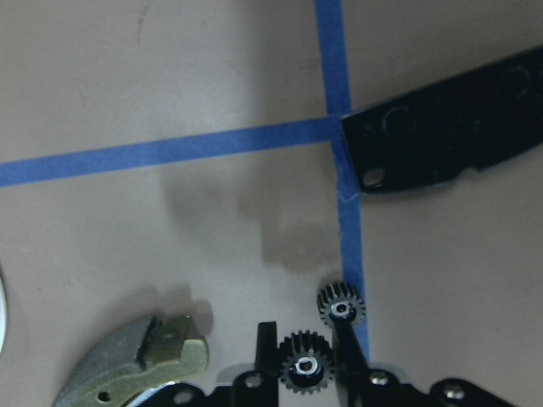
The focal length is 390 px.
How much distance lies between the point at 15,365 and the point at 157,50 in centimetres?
17.1

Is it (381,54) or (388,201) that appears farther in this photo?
(388,201)

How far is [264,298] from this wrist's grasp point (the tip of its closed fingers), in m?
0.036

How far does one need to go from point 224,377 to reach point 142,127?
0.133m

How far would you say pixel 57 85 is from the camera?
0.501ft

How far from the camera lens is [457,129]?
15.5 centimetres

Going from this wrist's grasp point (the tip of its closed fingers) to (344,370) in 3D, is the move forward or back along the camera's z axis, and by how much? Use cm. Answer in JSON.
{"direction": "back", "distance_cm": 3.6}

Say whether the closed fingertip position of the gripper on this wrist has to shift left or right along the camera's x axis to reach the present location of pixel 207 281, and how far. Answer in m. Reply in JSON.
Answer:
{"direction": "left", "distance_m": 0.044}

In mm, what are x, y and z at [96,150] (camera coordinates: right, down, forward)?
(-73, -23, 162)

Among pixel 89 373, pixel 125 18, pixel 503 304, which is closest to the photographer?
pixel 125 18

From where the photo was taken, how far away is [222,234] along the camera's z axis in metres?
0.177

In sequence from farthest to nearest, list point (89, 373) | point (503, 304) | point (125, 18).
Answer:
1. point (503, 304)
2. point (89, 373)
3. point (125, 18)

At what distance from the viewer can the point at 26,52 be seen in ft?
0.485

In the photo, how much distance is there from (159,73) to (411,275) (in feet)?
0.471

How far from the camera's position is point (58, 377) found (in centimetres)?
20.1

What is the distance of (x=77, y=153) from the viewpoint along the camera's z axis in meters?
0.162

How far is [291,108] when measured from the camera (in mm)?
159

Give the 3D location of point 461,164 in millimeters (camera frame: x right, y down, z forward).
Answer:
(77, -17, 160)

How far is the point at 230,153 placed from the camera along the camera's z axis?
165 millimetres

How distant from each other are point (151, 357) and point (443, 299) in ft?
0.459

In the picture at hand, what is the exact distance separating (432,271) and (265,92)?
0.115 metres

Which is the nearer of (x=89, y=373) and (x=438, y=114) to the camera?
(x=438, y=114)

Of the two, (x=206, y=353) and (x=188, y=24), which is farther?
(x=206, y=353)

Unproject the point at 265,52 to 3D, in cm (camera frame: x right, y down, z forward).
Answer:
(-0.3, -5.9, 15.2)

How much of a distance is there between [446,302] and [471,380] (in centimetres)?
5.5

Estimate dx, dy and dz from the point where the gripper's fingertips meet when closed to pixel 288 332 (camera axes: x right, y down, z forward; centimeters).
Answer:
(-0.5, 0.7, 3.7)

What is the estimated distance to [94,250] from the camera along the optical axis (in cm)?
17.7
